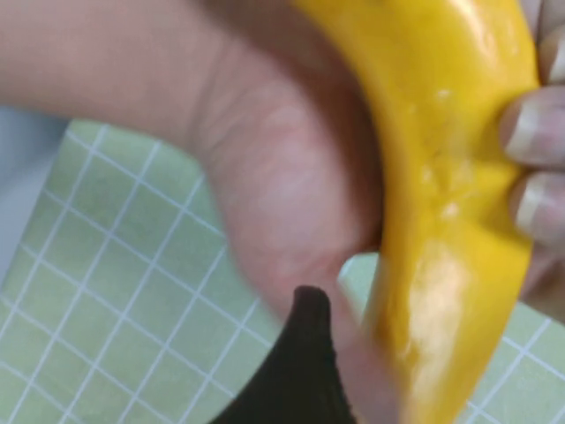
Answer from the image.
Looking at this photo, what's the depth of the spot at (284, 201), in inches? 5.2 in
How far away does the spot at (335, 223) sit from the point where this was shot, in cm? 13.6 cm
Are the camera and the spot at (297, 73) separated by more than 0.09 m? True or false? True
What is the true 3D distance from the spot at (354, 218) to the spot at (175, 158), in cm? 28.3 cm
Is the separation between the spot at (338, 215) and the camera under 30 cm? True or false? True
